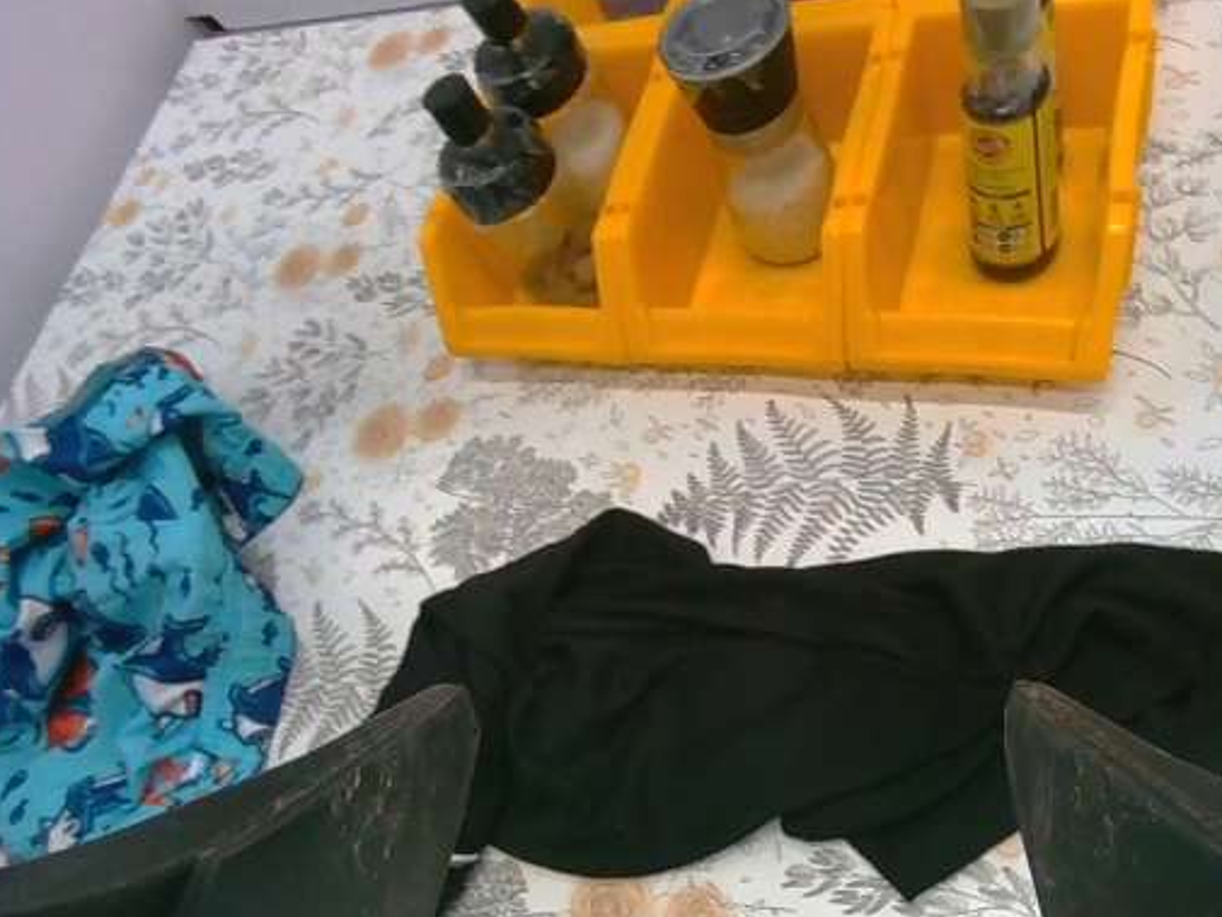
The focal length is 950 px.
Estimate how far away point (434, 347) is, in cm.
59.5
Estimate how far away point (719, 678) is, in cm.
43.5
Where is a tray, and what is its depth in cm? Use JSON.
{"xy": [894, 296], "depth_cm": 48.0}
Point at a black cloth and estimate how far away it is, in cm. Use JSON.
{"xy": [673, 700], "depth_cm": 44.0}
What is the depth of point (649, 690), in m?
0.445
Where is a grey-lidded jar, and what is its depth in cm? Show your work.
Position in the image: (499, 175)
Edges: (470, 219), (557, 167)
Span in the image = √((557 − 470)² + (219 − 167)²) = 101 px
Physical span ≈ 5.2 cm
Depth = focal length × physical span / span in the image = 950 × 5.2 / 101 = 48.9 cm
